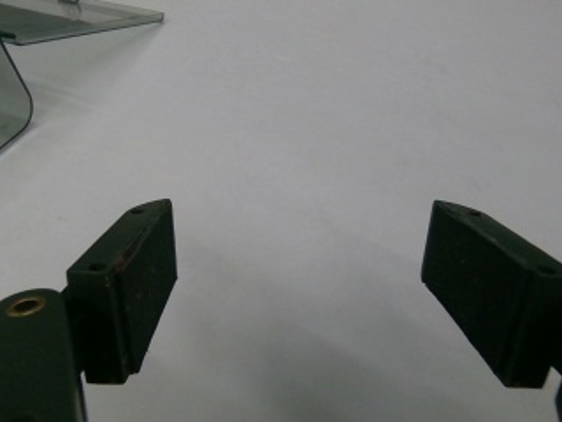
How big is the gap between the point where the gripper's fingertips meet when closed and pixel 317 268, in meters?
0.04

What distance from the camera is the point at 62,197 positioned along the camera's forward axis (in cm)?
16.6

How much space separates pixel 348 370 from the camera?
12.5 cm

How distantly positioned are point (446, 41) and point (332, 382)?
0.24m

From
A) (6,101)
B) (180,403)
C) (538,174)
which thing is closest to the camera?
(180,403)

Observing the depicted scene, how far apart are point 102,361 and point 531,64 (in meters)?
0.28

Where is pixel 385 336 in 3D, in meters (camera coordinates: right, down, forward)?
(0.036, 0.043, 0.132)

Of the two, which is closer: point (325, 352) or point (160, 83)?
point (325, 352)

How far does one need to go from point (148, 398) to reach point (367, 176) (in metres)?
0.13

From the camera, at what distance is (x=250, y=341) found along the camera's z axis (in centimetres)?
12.9

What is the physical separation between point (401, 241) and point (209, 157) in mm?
96

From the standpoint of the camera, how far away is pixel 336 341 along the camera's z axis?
0.13 meters

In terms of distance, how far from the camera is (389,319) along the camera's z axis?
5.35 inches

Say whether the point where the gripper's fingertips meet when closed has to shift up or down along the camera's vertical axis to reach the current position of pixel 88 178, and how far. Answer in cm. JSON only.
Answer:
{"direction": "up", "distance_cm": 2.2}

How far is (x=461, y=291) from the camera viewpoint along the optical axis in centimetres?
8.7

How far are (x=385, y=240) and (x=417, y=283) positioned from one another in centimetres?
2.1

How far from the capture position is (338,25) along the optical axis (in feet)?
0.88

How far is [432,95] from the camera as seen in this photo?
22.0cm

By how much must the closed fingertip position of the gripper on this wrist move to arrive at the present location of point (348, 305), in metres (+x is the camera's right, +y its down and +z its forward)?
(0.020, 0.027, 0.026)

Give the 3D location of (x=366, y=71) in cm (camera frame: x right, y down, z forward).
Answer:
(5.2, -8.5, 23.4)

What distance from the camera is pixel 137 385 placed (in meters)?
0.12

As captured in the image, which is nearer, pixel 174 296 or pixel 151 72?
pixel 174 296

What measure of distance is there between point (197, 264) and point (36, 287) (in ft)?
0.20

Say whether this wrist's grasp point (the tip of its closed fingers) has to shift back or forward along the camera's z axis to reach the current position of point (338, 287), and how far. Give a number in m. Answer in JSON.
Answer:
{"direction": "forward", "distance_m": 0.030}

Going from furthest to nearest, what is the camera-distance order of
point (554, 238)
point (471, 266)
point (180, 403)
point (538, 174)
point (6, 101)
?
point (6, 101)
point (538, 174)
point (554, 238)
point (180, 403)
point (471, 266)

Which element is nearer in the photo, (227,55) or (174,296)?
(174,296)

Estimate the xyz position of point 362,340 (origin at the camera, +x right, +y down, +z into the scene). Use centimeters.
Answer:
(2.8, 4.4, 13.1)
